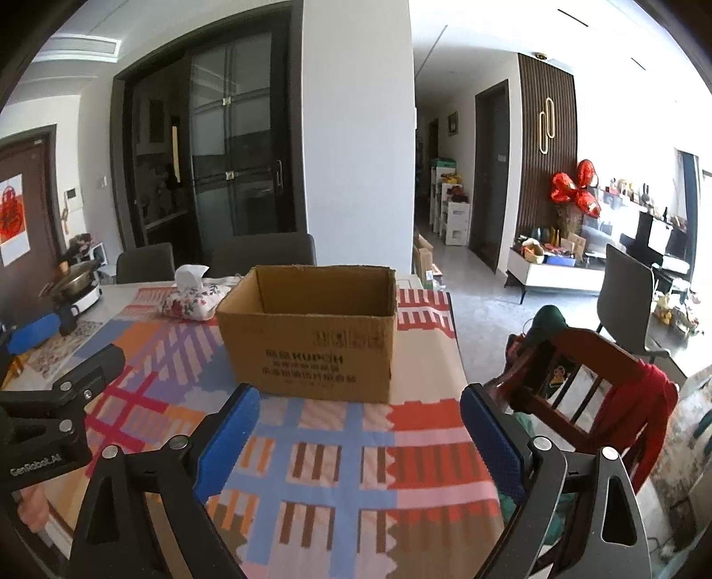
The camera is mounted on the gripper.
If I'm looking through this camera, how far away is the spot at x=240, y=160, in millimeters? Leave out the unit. 1362
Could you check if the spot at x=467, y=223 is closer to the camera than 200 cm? No
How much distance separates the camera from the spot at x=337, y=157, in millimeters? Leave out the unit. 1272
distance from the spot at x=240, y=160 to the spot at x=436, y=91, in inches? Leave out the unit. 133.6
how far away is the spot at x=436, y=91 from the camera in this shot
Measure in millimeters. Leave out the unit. 3024
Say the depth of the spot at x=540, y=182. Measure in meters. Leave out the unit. 1.861
